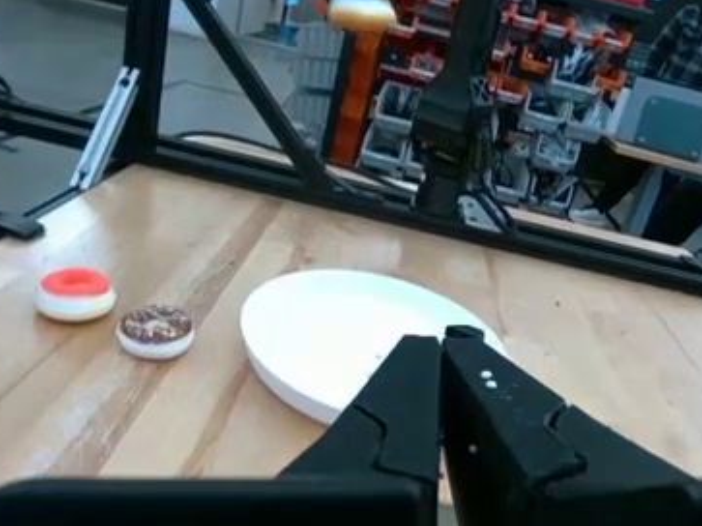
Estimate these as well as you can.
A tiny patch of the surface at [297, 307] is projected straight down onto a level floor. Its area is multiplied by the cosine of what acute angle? Roughly 18 deg
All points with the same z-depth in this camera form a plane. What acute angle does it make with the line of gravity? Roughly 24 deg
